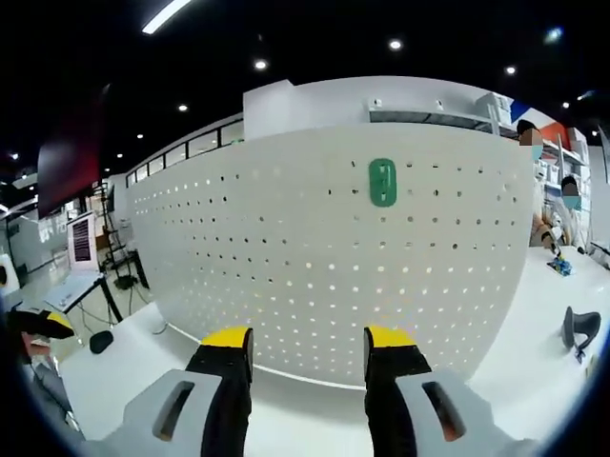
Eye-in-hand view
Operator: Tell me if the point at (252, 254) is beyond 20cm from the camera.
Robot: yes
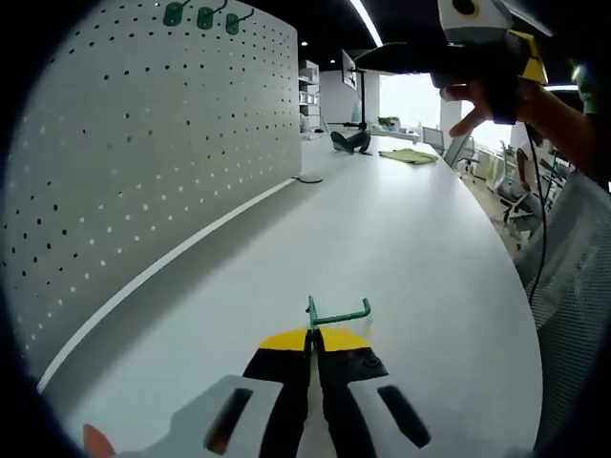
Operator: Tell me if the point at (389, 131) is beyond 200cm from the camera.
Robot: yes
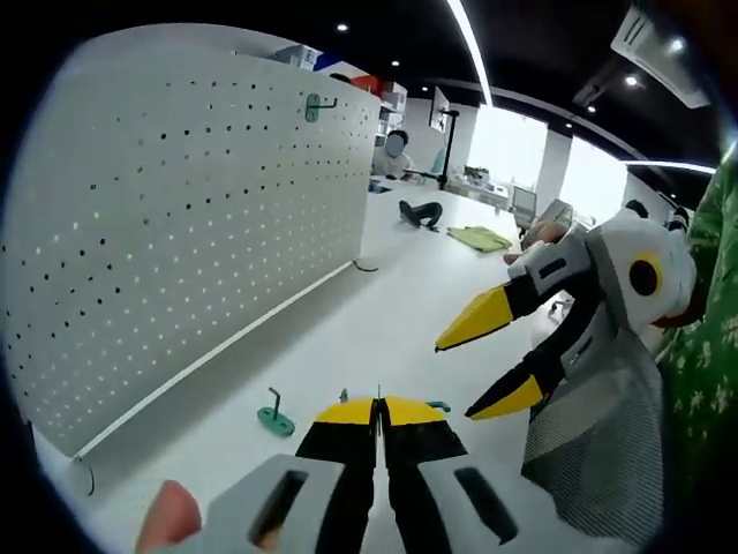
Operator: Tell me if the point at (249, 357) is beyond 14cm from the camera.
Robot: yes
